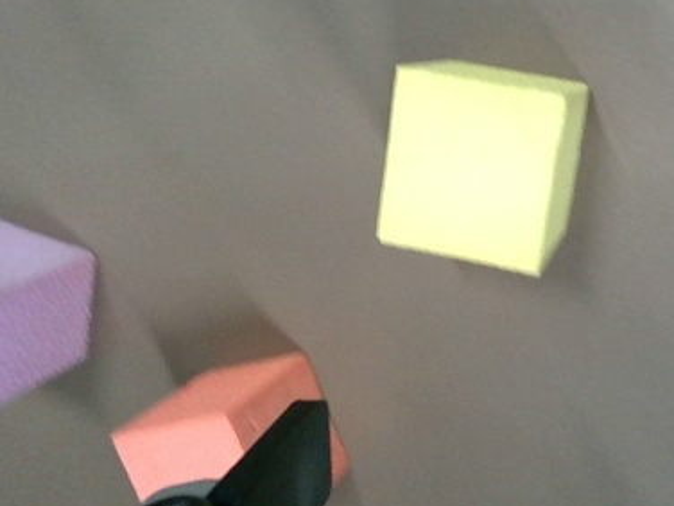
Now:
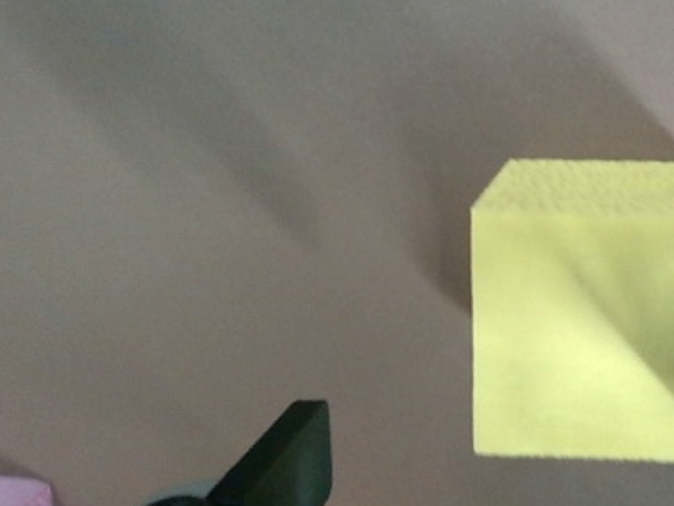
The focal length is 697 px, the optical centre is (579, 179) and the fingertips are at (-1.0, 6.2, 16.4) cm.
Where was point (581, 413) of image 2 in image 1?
[453, 221]
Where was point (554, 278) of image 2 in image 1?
[447, 122]
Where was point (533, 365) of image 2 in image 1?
[427, 183]
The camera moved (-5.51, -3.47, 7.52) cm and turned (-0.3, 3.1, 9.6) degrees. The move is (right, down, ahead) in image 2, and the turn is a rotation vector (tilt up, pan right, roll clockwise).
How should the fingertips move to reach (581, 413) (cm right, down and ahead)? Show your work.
In image 1: (453, 221)
Lens distortion: small
With the camera's turn undone = (453, 221) rotated by (0.3, -3.1, -9.6) degrees = (422, 242)
Parallax in y = 242 − 413 = -171 px
Pixels from centre = 242 − 179 = 63 px
Depth = (focal length × move down − pixels from centre × move ahead) / parallax = (697 × (-3.47) − 63 × 7.52) / (-171) = (-2418.59 − 473.76) / (-171) = -2892.35 / (-171) = 16.9 cm
Right of the camera = (x − centre x) × depth / focal length = (581 − 579) × 16.9 / 697 = 0.0 cm
Down from the camera = (y − centre y) × depth / focal length = (413 − 179) × 16.9 / 697 = 5.7 cm
From the fingertips = (right, down, depth) − fingertips = (0.0, 5.7, 16.9) − (-1.0, 6.2, 16.4) = (1.0, -0.5, 0.5) cm
Would closing now pinch that exact spot? maybe
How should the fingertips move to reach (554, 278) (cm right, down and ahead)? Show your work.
In image 1: (447, 122)
Lens distortion: small
With the camera's turn undone = (447, 122) rotated by (0.3, -3.1, -9.6) degrees = (400, 144)
Parallax in x = 400 − 554 = -154 px
Pixels from centre = 400 − 579 = -179 px
Depth = (focal length × move right − pixels from centre × move ahead) / parallax = (697 × (-5.51) − (-179) × 7.52) / (-154) = (-3840.47 − (-1346.08)) / (-154) = -2494.39 / (-154) = 16.2 cm
Right of the camera = (x − centre x) × depth / focal length = (554 − 579) × 16.2 / 697 = -0.6 cm
Down from the camera = (y − centre y) × depth / focal length = (278 − 179) × 16.2 / 697 = 2.3 cm
From the fingertips = (right, down, depth) − fingertips = (-0.6, 2.3, 16.2) − (-1.0, 6.2, 16.4) = (0.4, -3.9, -0.2) cm
Would closing now pinch that exact spot? no
